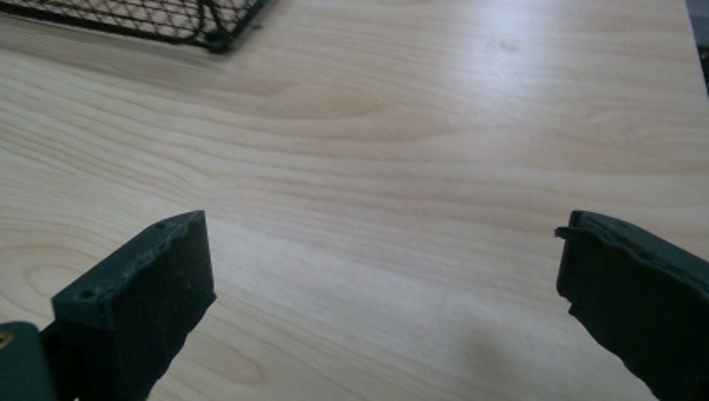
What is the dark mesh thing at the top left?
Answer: Part of a black wire basket
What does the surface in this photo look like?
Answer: It's a smooth, light surface with a wood-grain pattern.
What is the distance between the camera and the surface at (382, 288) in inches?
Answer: 5.2 inches
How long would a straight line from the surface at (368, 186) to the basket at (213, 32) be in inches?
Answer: 5.3 inches
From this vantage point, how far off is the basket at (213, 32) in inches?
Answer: 8.1 inches
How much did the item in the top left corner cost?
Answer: I can't tell its price from a photo.
